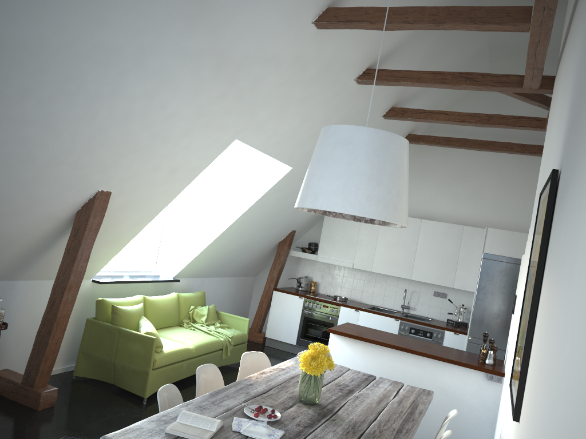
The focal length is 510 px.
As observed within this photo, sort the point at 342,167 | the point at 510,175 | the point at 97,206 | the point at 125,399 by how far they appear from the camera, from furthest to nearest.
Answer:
1. the point at 510,175
2. the point at 125,399
3. the point at 97,206
4. the point at 342,167

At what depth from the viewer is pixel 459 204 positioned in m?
7.75

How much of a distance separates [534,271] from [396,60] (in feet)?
11.7

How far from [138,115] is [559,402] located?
3275 mm

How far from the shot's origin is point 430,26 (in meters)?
3.75

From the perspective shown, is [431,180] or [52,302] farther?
[431,180]

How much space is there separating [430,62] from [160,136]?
3.60 m

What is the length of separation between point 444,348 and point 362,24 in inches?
129

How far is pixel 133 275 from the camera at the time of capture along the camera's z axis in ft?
20.4

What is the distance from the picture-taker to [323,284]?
27.7 feet

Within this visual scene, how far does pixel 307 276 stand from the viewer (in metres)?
8.47

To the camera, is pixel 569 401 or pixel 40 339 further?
pixel 40 339

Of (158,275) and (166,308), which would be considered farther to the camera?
(158,275)

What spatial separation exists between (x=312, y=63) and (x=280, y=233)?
3.67 metres

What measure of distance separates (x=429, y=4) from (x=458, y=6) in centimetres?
147

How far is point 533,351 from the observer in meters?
2.24

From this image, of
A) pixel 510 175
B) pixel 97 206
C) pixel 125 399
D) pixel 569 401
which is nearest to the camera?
pixel 569 401

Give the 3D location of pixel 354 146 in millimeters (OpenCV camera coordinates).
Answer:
(344, -408, 2837)

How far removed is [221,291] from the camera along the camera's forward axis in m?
7.88

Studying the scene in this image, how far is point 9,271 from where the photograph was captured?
14.1 feet

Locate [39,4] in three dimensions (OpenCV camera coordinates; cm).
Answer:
(-130, -110, 260)

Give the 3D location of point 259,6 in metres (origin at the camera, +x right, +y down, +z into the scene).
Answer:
(-0.24, -1.50, 3.58)

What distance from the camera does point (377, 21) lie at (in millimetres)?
3869
